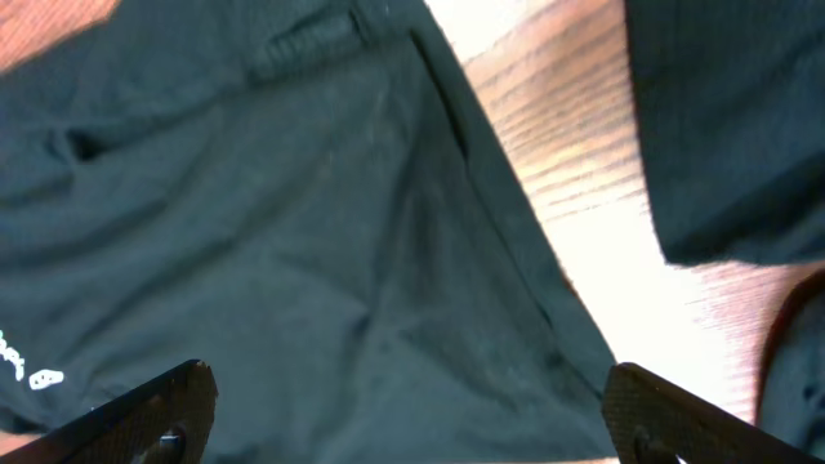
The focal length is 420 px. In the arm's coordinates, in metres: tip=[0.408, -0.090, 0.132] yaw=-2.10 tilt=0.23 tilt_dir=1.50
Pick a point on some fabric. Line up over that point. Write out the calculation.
Fabric: at (267, 221)
Spot straight below the gripper: (466, 166)
Offset right in the image: about -0.115 m
Offset up in the image: about -0.044 m
Image right, in the arm's axes = (cos(yaw), sin(yaw)) = (cos(-2.10), sin(-2.10)) = (-0.505, -0.863)
Image up, in the arm's axes = (-sin(yaw), cos(yaw)) = (0.863, -0.505)
Move = offset right * image right + offset up * image up = -0.115 * (-0.505, -0.863) + (-0.044) * (0.863, -0.505) = (0.020, 0.121) m
Goal = tip + move = (0.408, -0.090) + (0.020, 0.121) = (0.428, 0.031) m
Distance to move = sqrt(0.020^2 + 0.121^2) = 0.123 m
Lined up already (within 0.02 m)? 0.123 >= 0.02, so no
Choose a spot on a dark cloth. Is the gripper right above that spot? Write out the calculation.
Dark cloth: at (726, 56)
Spot straight below the gripper: (466, 166)
Offset right in the image: about 0.099 m
Offset up in the image: about 0.055 m
Image right, in the arm's axes = (cos(yaw), sin(yaw)) = (cos(-2.10), sin(-2.10)) = (-0.505, -0.863)
Image up, in the arm's axes = (-sin(yaw), cos(yaw)) = (0.863, -0.505)
Move = offset right * image right + offset up * image up = 0.099 * (-0.505, -0.863) + 0.055 * (0.863, -0.505) = (-0.003, -0.113) m
Goal = tip + move = (0.408, -0.090) + (-0.003, -0.113) = (0.405, -0.203) m
Distance to move = sqrt((-0.003)^2 + (-0.113)^2) = 0.113 m
Lined up (within 0.02 m)? 0.113 >= 0.02, so no
